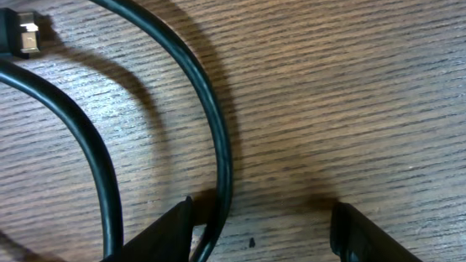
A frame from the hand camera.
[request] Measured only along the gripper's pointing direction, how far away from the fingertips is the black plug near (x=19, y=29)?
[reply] It's 2.0 cm.
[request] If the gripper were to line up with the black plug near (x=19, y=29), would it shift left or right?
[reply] The black plug near (x=19, y=29)? left.
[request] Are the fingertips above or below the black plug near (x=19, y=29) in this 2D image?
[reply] In the 2D image, the fingertips are below the black plug near (x=19, y=29).
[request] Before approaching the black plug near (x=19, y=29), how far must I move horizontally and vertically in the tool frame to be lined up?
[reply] Move the gripper 8.0 cm left and 6.0 cm up.
